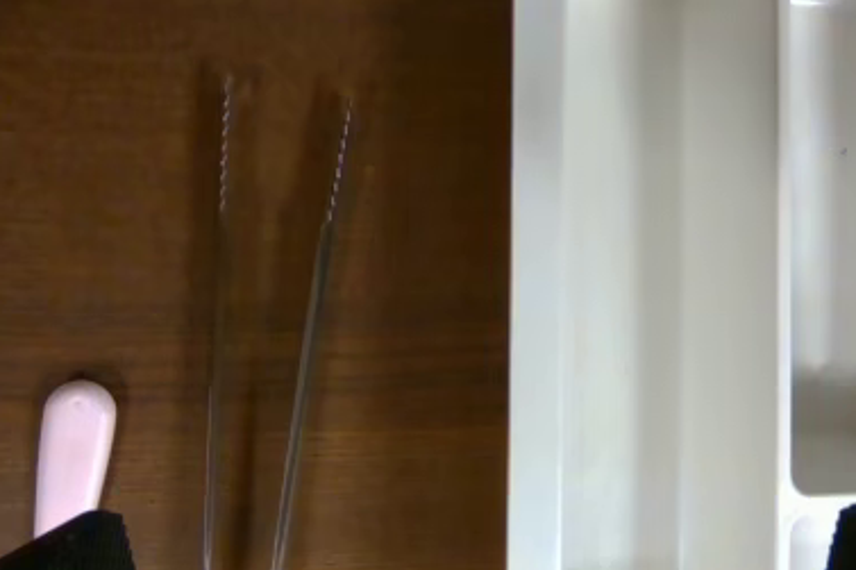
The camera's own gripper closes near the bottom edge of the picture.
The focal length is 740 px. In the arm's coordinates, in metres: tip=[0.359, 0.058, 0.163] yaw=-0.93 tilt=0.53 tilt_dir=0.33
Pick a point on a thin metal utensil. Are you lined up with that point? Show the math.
Thin metal utensil: pixel (339, 171)
Spot straight below the gripper: (399, 403)
Error right in the image ≈ -0.022 m
Error up in the image ≈ 0.083 m
Image right, in the arm's axes = (cos(yaw), sin(yaw)) = (cos(-0.93), sin(-0.93)) = (0.598, -0.802)
Image up, in the arm's axes = (-sin(yaw), cos(yaw)) = (0.802, 0.598)
Move = error right · image right + error up · image up = -0.022 · (0.598, -0.802) + 0.083 · (0.802, 0.598) = (0.053, 0.067) m
Target = tip + move = (0.359, 0.058) + (0.053, 0.067) = (0.412, 0.125) m
Distance to move = √(0.053² + 0.067²) = 0.085 m
Lined up (within 0.02 m)? 0.085 ≥ 0.02, so no
